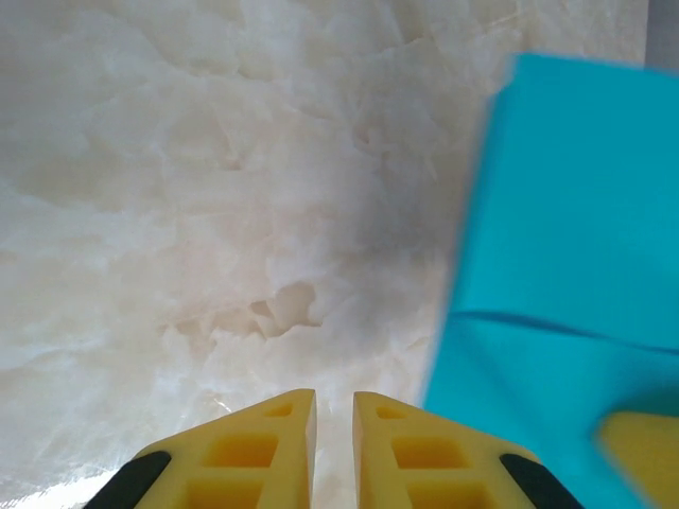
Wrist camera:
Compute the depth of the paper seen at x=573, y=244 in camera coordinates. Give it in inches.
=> 6.0
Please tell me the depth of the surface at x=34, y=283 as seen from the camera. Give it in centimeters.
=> 14.8
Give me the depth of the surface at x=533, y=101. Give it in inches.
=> 6.2
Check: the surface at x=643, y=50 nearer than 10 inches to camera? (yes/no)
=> No.
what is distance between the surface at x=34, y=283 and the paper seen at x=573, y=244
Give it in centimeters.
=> 19.7
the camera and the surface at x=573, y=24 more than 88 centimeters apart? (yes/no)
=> No.
